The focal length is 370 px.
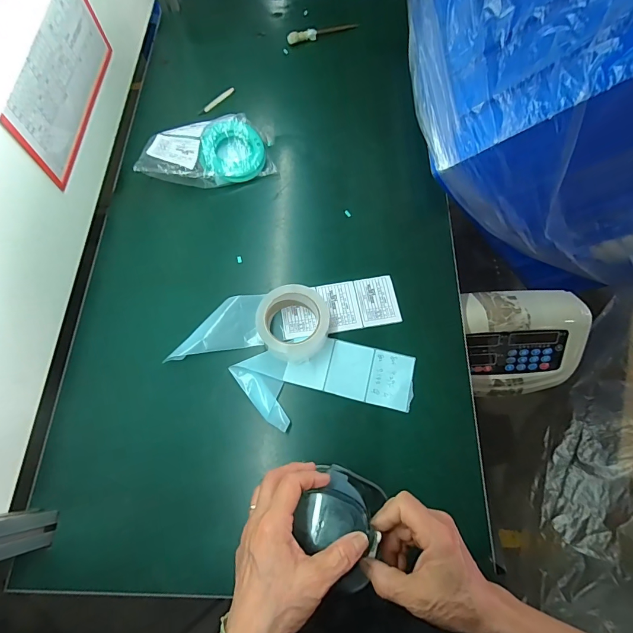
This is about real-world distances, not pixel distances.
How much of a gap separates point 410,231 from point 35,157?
551 mm

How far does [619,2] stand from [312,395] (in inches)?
25.01

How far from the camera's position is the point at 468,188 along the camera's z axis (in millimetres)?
605

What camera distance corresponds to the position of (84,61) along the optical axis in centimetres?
58.0

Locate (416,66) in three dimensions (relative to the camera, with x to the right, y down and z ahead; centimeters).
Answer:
(17.7, -44.1, 66.1)

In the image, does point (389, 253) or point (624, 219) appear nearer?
point (389, 253)

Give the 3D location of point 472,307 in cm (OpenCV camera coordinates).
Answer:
(25.6, -1.4, 61.3)

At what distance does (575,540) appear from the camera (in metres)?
0.587

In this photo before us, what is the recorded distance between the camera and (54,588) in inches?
17.33

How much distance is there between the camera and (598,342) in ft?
2.386

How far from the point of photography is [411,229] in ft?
2.115

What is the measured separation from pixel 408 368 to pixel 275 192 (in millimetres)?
392

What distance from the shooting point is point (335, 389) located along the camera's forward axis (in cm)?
54.2

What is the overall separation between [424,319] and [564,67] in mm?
379

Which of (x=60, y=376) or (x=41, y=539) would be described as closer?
(x=41, y=539)

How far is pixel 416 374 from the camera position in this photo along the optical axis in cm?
55.1

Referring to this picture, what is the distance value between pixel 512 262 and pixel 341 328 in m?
0.509

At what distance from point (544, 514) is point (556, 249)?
459 millimetres

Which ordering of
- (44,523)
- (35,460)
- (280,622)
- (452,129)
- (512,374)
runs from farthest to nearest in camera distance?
(512,374) > (452,129) > (35,460) > (44,523) > (280,622)

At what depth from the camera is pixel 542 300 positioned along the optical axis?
616mm

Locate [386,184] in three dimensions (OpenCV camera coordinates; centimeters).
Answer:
(13.5, -25.4, 72.0)

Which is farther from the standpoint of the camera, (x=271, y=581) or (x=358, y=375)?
(x=358, y=375)

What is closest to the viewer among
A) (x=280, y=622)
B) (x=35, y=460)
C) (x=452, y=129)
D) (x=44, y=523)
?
(x=280, y=622)
